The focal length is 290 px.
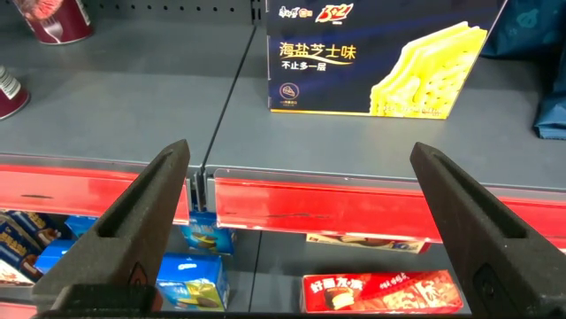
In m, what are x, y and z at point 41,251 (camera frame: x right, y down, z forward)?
(-0.479, 0.181, 0.562)

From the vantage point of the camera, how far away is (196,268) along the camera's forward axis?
0.463 meters

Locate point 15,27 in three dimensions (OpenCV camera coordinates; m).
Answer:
(-0.390, -0.191, 0.415)

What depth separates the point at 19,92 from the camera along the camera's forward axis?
0.271 m

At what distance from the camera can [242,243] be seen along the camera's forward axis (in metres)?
0.630

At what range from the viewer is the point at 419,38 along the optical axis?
0.715ft

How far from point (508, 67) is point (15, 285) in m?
0.903

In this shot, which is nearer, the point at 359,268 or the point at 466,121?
the point at 466,121

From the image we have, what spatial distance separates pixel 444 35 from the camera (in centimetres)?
21.5

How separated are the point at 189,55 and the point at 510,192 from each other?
0.355 m

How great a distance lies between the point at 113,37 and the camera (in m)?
0.393

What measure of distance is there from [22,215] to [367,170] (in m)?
0.635

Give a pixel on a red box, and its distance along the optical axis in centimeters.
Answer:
[380, 293], 45.5 centimeters

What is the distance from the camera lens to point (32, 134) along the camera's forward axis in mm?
247

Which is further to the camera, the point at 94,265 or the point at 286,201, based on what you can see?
the point at 286,201

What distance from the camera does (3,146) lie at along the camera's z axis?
0.235 meters

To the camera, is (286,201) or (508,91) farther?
(508,91)

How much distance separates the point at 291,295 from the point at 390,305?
19.3 centimetres
